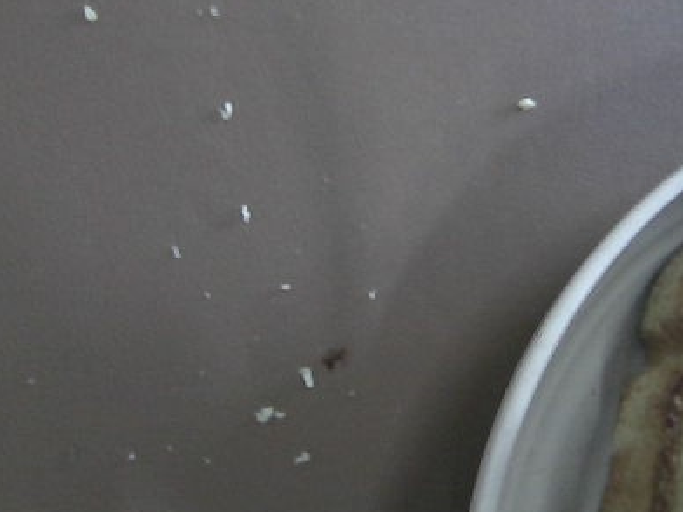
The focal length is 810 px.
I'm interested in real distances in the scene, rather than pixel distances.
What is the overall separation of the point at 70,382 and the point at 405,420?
0.203 feet

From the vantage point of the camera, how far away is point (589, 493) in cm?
15.8

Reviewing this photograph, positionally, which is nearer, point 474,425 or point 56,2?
point 56,2

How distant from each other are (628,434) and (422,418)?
0.039 metres

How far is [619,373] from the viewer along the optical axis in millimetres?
156

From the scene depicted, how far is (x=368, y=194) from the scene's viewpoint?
154mm

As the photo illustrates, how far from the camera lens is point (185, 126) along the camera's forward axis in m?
0.147

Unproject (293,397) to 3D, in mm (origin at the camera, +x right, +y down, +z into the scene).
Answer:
(-9, 27, 156)

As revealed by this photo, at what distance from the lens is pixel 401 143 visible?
154 mm

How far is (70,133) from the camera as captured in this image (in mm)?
144

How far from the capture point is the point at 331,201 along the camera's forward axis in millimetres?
153

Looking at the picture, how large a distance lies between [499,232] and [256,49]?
5.9 centimetres

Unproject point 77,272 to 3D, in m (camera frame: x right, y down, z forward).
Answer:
(-0.046, 0.003, 0.146)

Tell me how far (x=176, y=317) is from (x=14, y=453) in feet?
0.116

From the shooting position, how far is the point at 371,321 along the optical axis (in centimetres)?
15.7

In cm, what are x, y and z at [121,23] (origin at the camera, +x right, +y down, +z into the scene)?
(-3.8, -4.1, 14.3)

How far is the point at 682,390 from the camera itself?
5.62 inches

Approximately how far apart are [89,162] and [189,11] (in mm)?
32

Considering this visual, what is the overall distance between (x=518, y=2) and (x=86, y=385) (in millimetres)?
108
